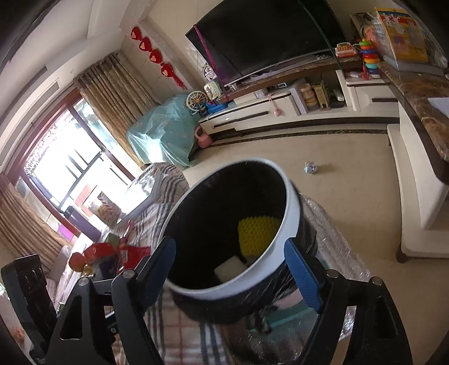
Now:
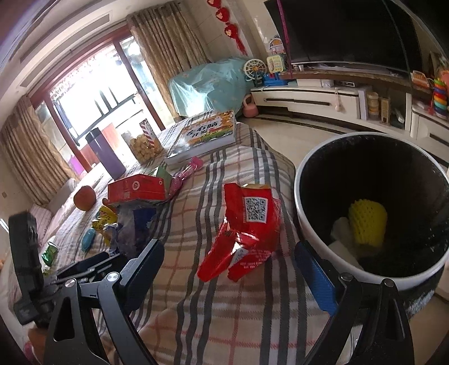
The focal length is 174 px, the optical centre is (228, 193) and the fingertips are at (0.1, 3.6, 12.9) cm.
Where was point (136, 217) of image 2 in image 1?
[101, 268]
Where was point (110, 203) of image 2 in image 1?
[87, 262]
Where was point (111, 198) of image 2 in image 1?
[87, 259]
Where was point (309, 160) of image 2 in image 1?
[177, 210]
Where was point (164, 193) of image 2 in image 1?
[113, 251]
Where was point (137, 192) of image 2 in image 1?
[96, 254]
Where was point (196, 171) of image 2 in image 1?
[131, 230]
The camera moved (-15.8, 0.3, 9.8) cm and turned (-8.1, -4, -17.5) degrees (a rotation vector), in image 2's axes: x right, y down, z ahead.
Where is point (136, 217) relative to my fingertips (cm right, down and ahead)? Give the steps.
Same point in image 1: (101, 268)
Lens distortion: too large to triangulate
Estimated depth ≈ 20.4 cm
Right of the camera ≈ -12.0 cm
Down from the camera ≈ 3.2 cm
Offset = (right, down, depth) - fingertips = (-12.0, 3.2, 20.4) - (0.1, 3.6, 12.9) = (-12.1, -0.4, 7.5) cm
Would the fingertips close on that exact spot? no
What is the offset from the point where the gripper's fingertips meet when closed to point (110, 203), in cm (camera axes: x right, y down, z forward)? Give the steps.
Same point in image 1: (87, 262)
Lens distortion: too large to triangulate
Estimated depth ≈ 20.9 cm
Right of the camera ≈ -17.1 cm
Down from the camera ≈ 1.5 cm
Offset = (right, down, depth) - fingertips = (-17.1, 1.5, 20.9) - (0.1, 3.6, 12.9) = (-17.2, -2.1, 8.0) cm
Would the fingertips close on that exact spot? no
